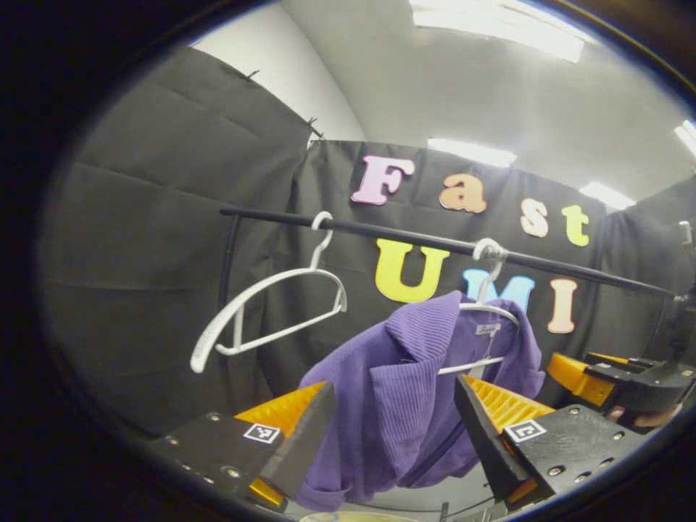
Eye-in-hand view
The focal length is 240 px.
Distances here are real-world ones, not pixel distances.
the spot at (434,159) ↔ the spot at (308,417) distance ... 5 feet
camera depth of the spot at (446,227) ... 4 feet
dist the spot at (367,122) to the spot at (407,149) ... 8 feet
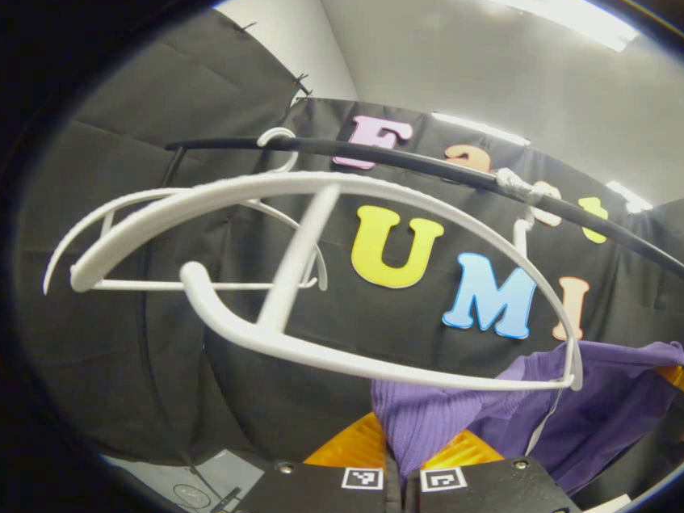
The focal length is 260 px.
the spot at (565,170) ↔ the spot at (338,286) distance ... 5 feet
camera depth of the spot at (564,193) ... 3 feet
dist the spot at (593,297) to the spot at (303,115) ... 6 feet
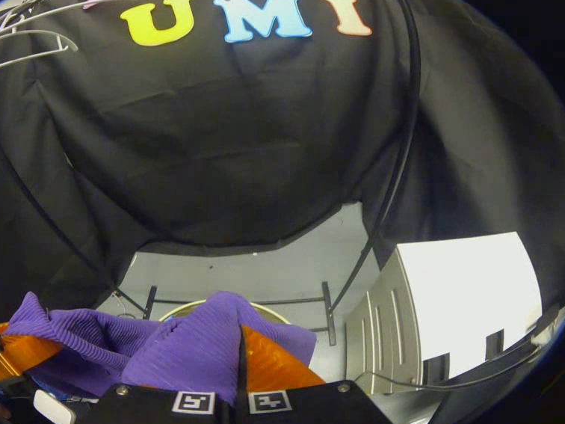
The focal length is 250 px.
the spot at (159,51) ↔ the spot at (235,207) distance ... 3 feet
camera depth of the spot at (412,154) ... 4 feet
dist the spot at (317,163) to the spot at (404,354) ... 3 feet
